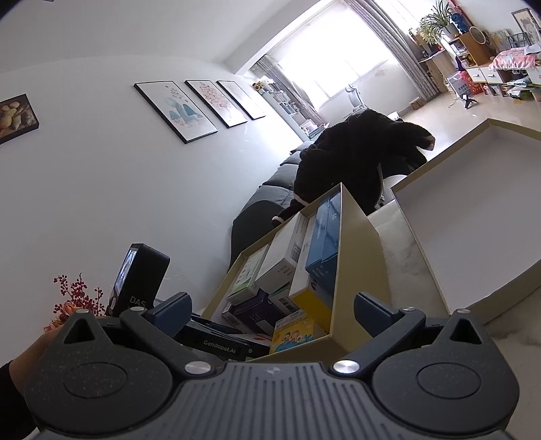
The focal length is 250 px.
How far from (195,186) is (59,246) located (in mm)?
941

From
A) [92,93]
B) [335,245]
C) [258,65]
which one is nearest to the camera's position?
[335,245]

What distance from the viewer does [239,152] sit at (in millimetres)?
2161

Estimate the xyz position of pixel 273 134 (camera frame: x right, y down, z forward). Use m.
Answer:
(-0.007, -1.263, 3.035)

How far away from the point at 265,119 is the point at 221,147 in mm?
1462

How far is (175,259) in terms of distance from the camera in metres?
1.171

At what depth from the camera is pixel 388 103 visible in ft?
12.434

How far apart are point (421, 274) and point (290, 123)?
155.44 inches

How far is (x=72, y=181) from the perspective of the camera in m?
0.884

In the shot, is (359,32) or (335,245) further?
(359,32)

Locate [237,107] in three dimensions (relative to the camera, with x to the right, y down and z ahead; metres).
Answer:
(-0.416, -1.465, 2.647)

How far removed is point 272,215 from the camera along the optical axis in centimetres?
128.8

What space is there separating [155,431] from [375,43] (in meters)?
5.075

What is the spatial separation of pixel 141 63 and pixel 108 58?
1.216 ft

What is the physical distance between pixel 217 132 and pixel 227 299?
6.498ft

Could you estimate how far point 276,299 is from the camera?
345 millimetres

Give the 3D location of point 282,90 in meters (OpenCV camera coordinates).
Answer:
(0.159, -2.678, 4.165)

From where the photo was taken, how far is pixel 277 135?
10.270ft

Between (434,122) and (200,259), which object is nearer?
(200,259)

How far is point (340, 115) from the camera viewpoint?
167.36 inches

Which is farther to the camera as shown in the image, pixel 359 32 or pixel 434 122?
pixel 359 32

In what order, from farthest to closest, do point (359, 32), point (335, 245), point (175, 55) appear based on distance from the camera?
1. point (359, 32)
2. point (175, 55)
3. point (335, 245)

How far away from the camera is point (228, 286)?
0.436 m
